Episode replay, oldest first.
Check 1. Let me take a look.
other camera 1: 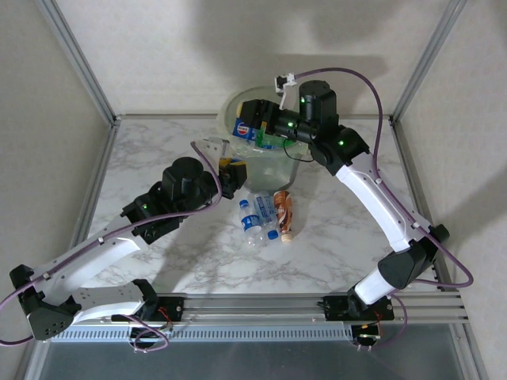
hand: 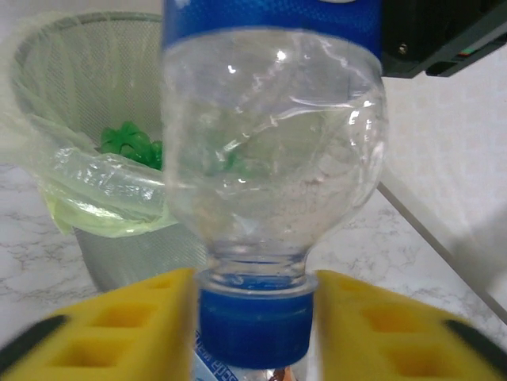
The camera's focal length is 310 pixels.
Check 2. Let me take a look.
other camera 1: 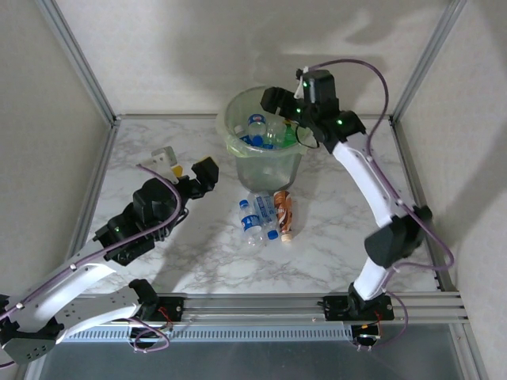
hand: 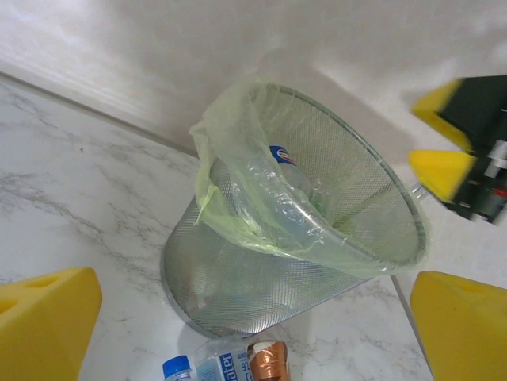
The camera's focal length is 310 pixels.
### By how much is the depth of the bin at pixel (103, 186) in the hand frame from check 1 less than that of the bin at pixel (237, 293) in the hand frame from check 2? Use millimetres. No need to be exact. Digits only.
165

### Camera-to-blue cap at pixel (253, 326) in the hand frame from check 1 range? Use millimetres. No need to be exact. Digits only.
68

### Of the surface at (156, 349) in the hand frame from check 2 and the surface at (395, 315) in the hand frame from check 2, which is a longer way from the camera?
surface at (395, 315) in the hand frame from check 2

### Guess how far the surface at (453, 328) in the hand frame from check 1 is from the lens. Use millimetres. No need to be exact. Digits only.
61

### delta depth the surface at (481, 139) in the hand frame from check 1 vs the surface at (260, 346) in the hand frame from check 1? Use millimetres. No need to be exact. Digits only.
520

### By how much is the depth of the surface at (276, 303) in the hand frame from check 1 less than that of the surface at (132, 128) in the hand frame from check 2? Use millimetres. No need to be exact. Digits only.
549

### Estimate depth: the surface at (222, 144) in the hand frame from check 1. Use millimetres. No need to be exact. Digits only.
66

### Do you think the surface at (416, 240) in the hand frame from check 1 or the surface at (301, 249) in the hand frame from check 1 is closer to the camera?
surface at (301, 249) in the hand frame from check 1

